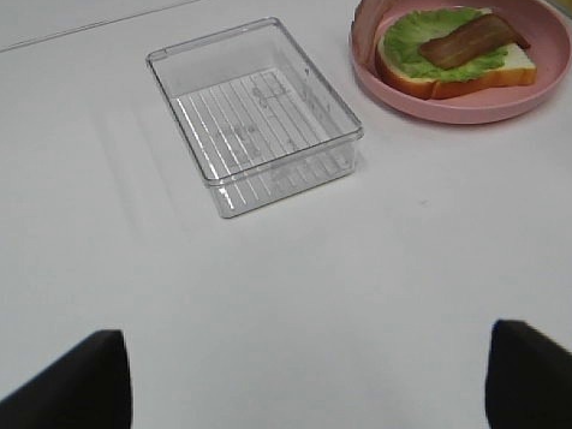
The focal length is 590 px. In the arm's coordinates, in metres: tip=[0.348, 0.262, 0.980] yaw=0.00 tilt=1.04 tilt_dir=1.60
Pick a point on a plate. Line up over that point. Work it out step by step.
Plate: pixel (463, 111)
Spot straight below the gripper: below the picture
Error right in the picture ≈ 0.134 m
Error up in the picture ≈ 0.339 m
Picture right, in the arm's axes = (cos(yaw), sin(yaw)) = (cos(0.00), sin(0.00)) = (1.000, 0.000)
Picture up, in the arm's axes = (-sin(yaw), cos(yaw)) = (0.000, 1.000)
Move = error right × picture right + error up × picture up = 0.134 × (1.000, 0.000) + 0.339 × (0.000, 1.000) = (0.134, 0.339) m
Goal = tip + move = (0.348, 0.262) + (0.134, 0.339) = (0.482, 0.601) m
Distance to move = √(0.134² + 0.339²) = 0.365 m
Already lined up (within 0.02 m)? 0.365 ≥ 0.02, so no
